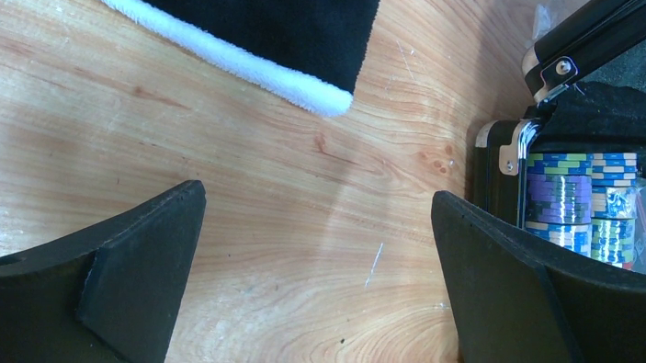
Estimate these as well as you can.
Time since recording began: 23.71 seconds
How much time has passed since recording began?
23.71 seconds have passed since recording began.
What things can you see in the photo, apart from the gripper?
Black cloth item with white trim, black case, poker chips, wooden surface
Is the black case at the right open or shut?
The case is open.
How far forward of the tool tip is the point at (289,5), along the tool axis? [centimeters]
6.2 cm
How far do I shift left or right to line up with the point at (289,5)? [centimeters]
left 1.2 cm
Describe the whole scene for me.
Two dark gripper fingers reach over a light wooden surface with some scratches on it. A black fabric item with fluffy white trim lies at the top, and a black case holding stacks of colourful poker chips sits at the right edge.
